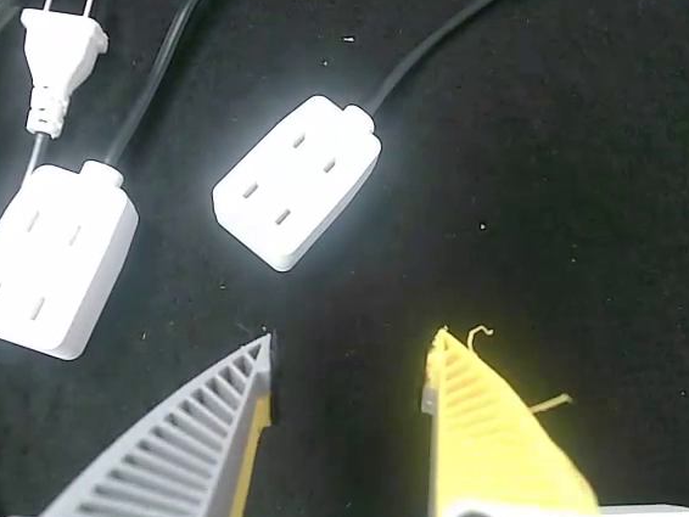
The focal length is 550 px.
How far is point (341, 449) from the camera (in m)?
0.16
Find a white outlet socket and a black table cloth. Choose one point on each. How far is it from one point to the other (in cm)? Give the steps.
White outlet socket: at (297, 176), depth ~ 16.0 cm
Black table cloth: at (588, 172), depth ~ 19.3 cm
Gap in the image plane ~ 9.9 cm
Depth gap = 19.3 - 16.0 = 3.3 cm
Straight-line distance = sqrt(gap in the image plane**2 + depth gap**2) = sqrt(9.9**2 + 3.3**2) = 10.4 cm
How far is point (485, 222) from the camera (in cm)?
18.5
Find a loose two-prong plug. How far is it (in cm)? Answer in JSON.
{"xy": [59, 51], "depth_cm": 17.5}
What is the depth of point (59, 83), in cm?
17.4
